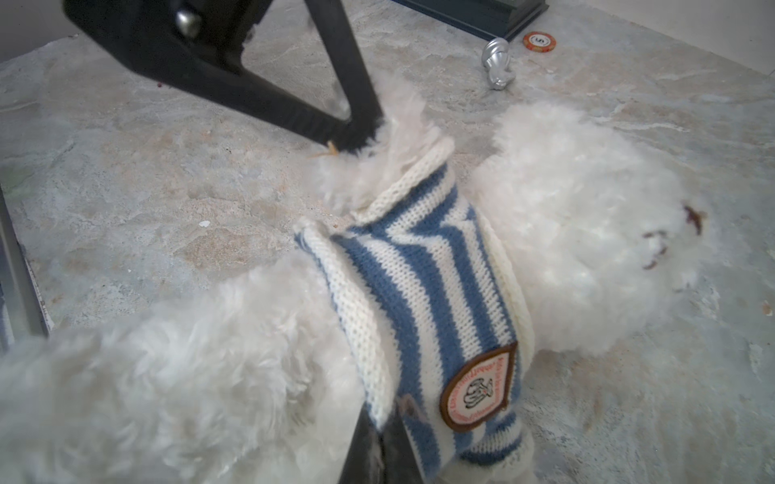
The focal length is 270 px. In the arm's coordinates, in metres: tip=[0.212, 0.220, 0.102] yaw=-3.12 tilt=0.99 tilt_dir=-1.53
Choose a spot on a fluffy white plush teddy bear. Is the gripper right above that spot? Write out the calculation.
Fluffy white plush teddy bear: pixel (214, 389)
Going straight down, the gripper lands at: (373, 422)
Error right in the picture ≈ -0.051 m
Error up in the picture ≈ 0.007 m
Picture right, in the arm's axes = (cos(yaw), sin(yaw)) = (cos(-3.12), sin(-3.12)) = (-1.000, -0.022)
Picture up, in the arm's axes = (-sin(yaw), cos(yaw)) = (0.022, -1.000)
Move = error right × picture right + error up × picture up = -0.051 × (-1.000, -0.022) + 0.007 × (0.022, -1.000) = (0.051, -0.006) m
New position = tip + move = (0.212, 0.220) + (0.051, -0.006) = (0.263, 0.214) m
Length of the move = √(0.051² + (-0.006)²) = 0.051 m
Lined up (within 0.02 m)? 0.051 ≥ 0.02, so no
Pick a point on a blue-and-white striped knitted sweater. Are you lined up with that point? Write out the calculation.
Blue-and-white striped knitted sweater: pixel (418, 257)
Going straight down, the gripper lands at: (373, 422)
Error right in the picture ≈ 0.018 m
Error up in the picture ≈ 0.046 m
Picture right, in the arm's axes = (cos(yaw), sin(yaw)) = (cos(-3.12), sin(-3.12)) = (-1.000, -0.022)
Picture up, in the arm's axes = (-sin(yaw), cos(yaw)) = (0.022, -1.000)
Move = error right × picture right + error up × picture up = 0.018 × (-1.000, -0.022) + 0.046 × (0.022, -1.000) = (-0.017, -0.046) m
New position = tip + move = (0.212, 0.220) + (-0.017, -0.046) = (0.195, 0.174) m
Length of the move = √((-0.017)² + (-0.046)²) = 0.049 m
Lined up (within 0.02 m)? 0.049 ≥ 0.02, so no
